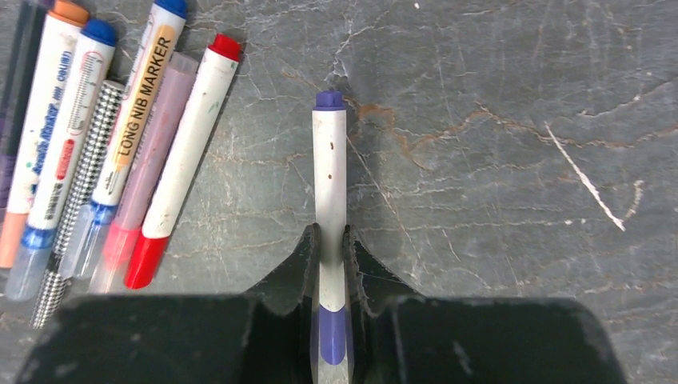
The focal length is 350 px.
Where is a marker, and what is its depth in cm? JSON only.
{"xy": [220, 58], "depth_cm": 13.2}
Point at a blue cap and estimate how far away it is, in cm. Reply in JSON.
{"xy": [97, 30], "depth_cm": 13.1}
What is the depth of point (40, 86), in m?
0.136
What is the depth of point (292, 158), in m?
0.155
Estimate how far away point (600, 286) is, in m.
0.175
